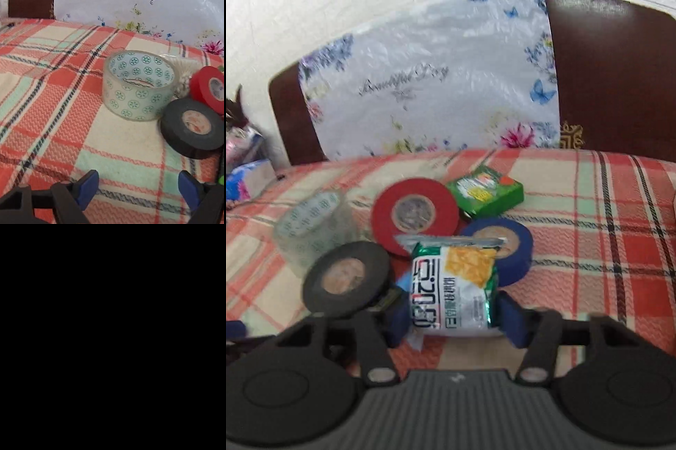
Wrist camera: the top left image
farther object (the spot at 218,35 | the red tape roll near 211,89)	The spot at 218,35
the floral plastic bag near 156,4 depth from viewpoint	36.7 cm
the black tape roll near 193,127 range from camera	18.7 cm
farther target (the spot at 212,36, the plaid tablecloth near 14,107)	The spot at 212,36
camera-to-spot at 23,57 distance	27.8 cm
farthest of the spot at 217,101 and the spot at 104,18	The spot at 104,18
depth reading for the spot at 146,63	24.5 cm
